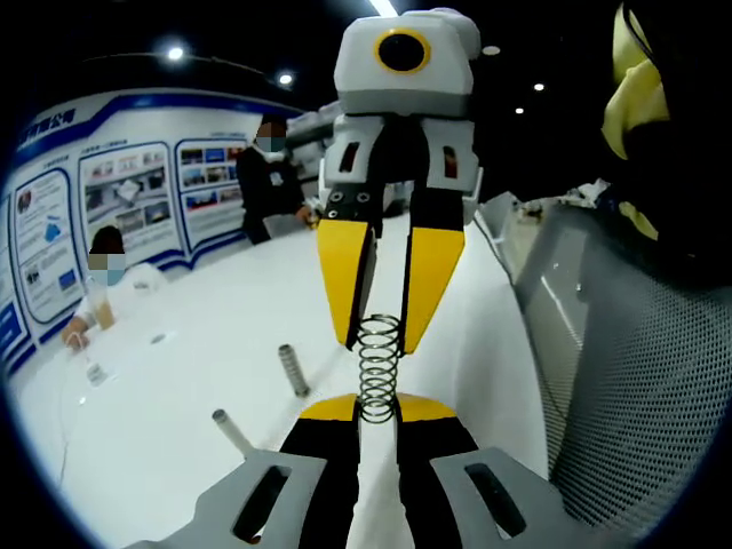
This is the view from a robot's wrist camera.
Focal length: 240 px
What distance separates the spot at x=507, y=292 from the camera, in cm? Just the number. 35.9
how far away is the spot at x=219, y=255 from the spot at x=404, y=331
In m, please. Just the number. 2.558
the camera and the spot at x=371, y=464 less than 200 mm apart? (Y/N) Y.
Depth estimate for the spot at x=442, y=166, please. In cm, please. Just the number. 10.1
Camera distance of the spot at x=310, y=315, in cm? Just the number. 38.0
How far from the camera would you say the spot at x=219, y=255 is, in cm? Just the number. 210.0
